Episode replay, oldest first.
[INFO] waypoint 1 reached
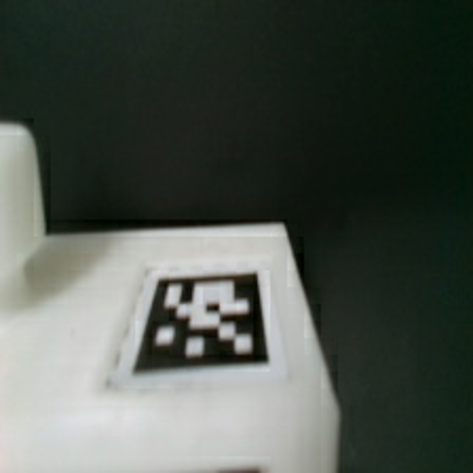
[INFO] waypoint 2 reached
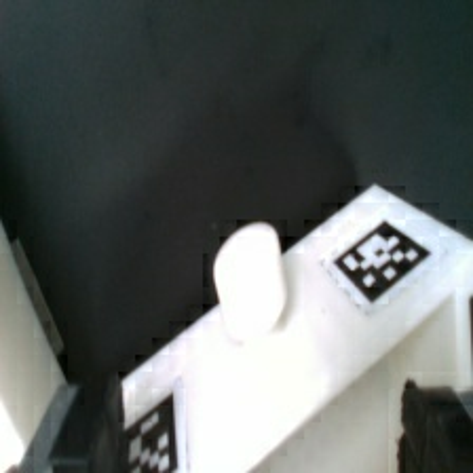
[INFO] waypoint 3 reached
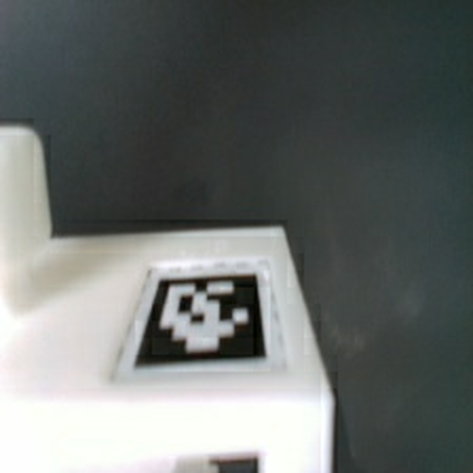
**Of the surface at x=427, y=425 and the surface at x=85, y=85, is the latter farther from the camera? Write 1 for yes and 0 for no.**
0

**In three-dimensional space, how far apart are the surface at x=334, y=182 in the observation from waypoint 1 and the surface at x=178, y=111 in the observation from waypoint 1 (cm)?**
4.0 cm

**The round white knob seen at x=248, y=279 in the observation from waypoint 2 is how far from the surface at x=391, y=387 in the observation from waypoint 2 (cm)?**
8.8 cm

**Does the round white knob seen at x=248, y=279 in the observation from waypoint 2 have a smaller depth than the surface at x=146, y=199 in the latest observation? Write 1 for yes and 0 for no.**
1

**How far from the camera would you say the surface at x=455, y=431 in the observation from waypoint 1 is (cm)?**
10.0 cm

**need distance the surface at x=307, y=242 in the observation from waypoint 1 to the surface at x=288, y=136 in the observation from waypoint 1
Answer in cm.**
1.7 cm

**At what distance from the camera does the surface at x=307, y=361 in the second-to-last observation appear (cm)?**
9.2 cm

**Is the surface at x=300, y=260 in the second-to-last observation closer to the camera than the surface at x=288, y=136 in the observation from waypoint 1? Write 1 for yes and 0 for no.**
0

